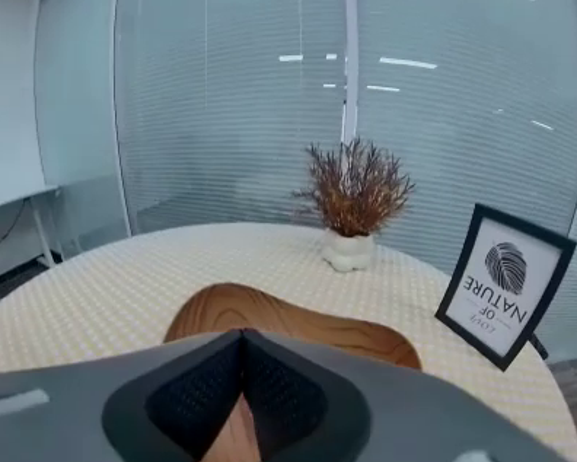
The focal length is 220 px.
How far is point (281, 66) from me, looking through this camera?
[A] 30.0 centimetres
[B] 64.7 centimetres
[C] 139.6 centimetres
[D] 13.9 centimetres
B
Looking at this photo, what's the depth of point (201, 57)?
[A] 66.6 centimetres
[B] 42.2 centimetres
A
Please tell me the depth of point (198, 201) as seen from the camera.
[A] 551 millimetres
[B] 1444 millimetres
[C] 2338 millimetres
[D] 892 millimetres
D
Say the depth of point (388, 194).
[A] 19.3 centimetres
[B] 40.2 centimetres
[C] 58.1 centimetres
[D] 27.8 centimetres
B
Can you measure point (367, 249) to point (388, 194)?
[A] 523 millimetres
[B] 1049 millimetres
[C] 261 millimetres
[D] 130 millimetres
D
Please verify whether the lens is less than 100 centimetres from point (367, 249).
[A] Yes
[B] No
A
